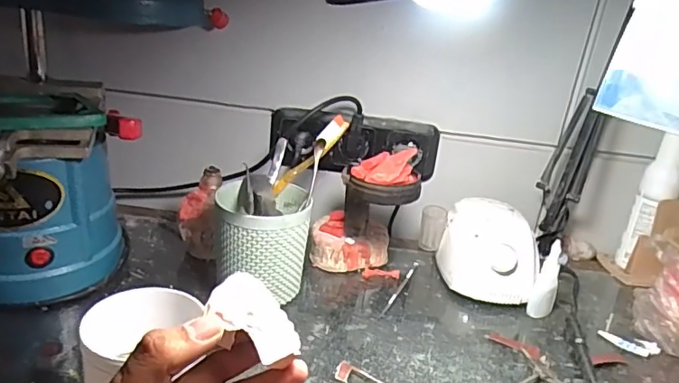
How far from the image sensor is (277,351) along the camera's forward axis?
0.288 meters

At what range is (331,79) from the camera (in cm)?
72.6

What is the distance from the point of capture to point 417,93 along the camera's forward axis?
2.415ft

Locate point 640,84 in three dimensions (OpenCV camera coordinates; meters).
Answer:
(0.184, -0.065, 0.328)

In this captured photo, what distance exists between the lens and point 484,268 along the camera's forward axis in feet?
1.997

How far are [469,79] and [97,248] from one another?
19.66 inches

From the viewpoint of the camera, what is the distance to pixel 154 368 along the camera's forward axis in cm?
22.8

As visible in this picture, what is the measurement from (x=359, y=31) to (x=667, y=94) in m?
0.449

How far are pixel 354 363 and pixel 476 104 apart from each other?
1.321 feet

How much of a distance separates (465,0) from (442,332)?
41.7 cm

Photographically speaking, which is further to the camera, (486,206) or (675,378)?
(486,206)

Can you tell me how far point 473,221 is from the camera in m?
0.639

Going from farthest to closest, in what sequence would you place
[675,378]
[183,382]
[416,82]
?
[416,82] → [675,378] → [183,382]

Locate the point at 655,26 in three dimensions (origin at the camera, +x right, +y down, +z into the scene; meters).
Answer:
(0.188, -0.098, 0.318)

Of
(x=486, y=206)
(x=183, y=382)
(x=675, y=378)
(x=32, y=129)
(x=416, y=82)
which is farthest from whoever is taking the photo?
(x=416, y=82)

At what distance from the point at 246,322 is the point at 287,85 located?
0.472 metres

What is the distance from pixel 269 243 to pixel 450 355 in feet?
0.675

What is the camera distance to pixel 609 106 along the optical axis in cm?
34.1

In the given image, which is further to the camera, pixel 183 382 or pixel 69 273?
pixel 69 273

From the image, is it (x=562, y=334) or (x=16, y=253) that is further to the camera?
(x=562, y=334)

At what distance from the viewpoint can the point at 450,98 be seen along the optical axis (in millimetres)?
730

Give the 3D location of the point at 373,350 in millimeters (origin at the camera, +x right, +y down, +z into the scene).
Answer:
(32, 152, 512)

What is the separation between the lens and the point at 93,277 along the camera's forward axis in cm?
54.7
